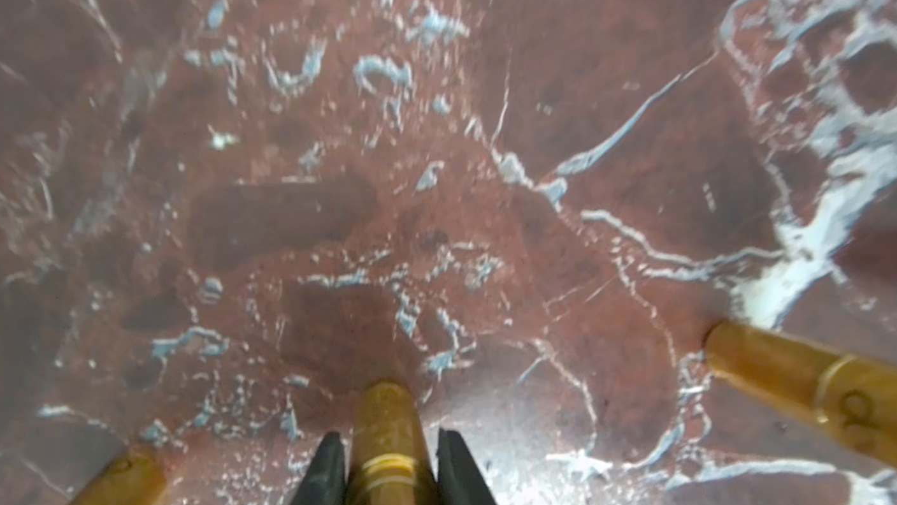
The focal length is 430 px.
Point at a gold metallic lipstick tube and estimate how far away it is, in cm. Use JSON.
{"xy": [818, 381], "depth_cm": 9.8}
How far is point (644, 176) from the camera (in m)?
0.127
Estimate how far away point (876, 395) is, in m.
0.087
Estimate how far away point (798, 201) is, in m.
0.130
